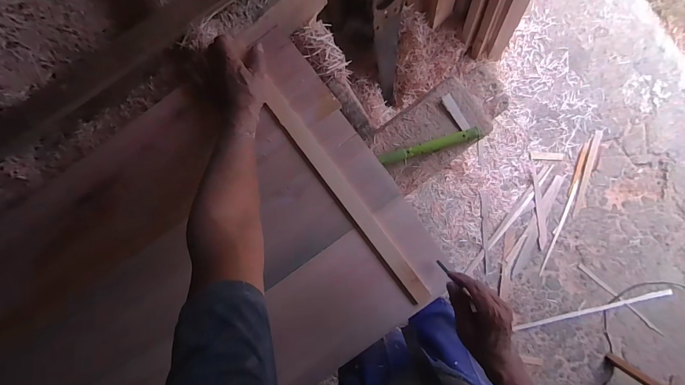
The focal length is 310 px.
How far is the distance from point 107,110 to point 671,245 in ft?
6.65

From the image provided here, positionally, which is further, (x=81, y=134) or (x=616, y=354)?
(x=616, y=354)

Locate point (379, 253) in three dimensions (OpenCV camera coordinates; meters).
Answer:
(0.067, 0.112, 0.558)

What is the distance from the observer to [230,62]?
1.600 ft

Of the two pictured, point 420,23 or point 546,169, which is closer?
point 420,23

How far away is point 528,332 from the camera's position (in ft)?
4.32

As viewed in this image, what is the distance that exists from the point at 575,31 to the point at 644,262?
1021 mm

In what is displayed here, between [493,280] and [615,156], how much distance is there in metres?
0.73

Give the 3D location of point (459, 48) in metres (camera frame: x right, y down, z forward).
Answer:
(0.428, -0.526, 1.119)

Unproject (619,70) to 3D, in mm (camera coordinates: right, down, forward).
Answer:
(1153, -507, 1275)

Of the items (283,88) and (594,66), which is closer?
(283,88)

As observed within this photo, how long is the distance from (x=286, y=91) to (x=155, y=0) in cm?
28.7

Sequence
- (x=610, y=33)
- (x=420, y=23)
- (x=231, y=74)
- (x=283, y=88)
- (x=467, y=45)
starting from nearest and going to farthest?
(x=231, y=74) < (x=283, y=88) < (x=420, y=23) < (x=467, y=45) < (x=610, y=33)

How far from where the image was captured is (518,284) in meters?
1.32

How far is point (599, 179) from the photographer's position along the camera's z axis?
1302 millimetres

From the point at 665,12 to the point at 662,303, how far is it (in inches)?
51.12

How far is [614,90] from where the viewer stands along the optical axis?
127.3 cm

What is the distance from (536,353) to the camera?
131.4 cm

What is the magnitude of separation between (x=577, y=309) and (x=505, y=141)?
0.78 meters

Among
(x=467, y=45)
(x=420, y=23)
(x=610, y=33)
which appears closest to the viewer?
(x=420, y=23)

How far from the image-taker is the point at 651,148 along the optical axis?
4.241 ft

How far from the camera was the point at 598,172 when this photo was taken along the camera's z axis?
4.266 feet

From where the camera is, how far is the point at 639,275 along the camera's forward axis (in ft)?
4.31
